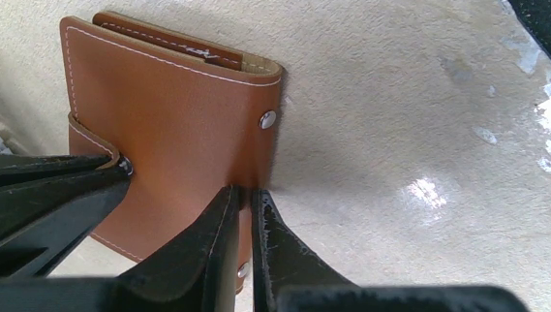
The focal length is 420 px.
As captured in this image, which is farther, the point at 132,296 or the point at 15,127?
the point at 15,127

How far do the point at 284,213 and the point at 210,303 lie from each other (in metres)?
0.089

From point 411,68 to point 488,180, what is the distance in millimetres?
41

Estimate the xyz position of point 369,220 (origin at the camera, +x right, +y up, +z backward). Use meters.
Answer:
(0.033, -0.022, -0.147)

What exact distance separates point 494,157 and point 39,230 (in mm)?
136

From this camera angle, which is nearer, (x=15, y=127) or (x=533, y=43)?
(x=533, y=43)

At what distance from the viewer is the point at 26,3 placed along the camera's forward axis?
0.510 ft

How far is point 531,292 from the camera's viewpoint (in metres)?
0.138

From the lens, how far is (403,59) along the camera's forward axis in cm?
11.6

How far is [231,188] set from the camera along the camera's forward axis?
14.4 cm

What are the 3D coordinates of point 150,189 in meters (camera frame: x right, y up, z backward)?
(-0.048, -0.013, -0.161)

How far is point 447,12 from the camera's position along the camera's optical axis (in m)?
0.106

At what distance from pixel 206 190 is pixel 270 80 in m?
0.050

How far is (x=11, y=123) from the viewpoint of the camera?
7.72 inches

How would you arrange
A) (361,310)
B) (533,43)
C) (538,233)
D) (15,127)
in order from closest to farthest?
(361,310) < (533,43) < (538,233) < (15,127)

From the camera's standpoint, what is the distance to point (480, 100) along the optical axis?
11.4 cm

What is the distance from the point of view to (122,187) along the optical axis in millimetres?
157

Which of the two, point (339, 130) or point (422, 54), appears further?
point (339, 130)

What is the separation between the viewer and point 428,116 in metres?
0.121

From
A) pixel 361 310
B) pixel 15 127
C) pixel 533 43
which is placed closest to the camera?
pixel 361 310

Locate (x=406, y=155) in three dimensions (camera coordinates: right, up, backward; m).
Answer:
(0.040, 0.000, -0.130)

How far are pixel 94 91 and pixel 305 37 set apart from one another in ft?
0.258
